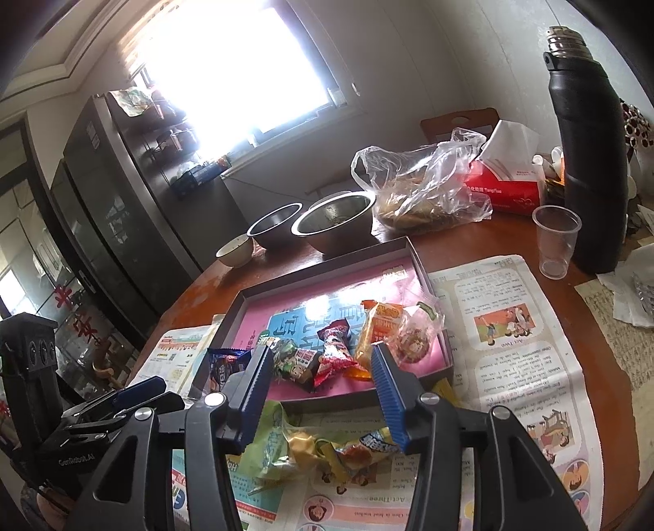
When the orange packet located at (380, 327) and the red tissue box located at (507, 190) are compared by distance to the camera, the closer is the orange packet.
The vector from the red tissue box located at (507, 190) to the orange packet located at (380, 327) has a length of 33.0 cm.
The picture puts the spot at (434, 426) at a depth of 6.1 cm.
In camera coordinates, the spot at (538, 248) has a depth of 25.6 cm.
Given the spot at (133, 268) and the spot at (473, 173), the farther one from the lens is the spot at (133, 268).
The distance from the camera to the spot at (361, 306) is 32.0 cm.
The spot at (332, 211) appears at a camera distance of 52.9 cm.
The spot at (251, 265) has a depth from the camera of 62.9 cm.
